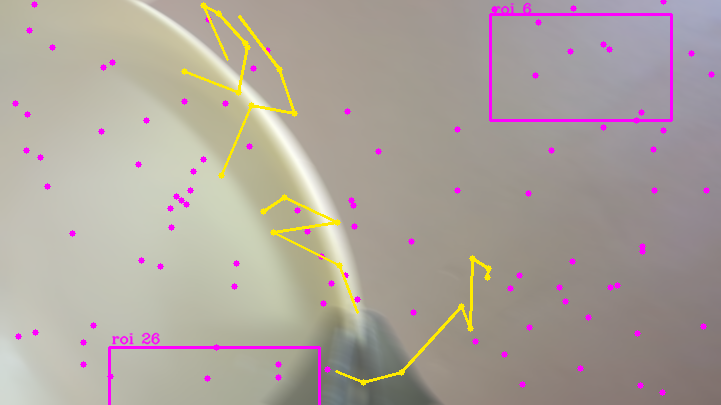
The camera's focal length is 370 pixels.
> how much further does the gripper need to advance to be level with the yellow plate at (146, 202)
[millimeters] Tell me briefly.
About 48 mm.
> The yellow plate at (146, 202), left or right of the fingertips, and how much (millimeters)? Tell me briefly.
77 mm left, approximately.
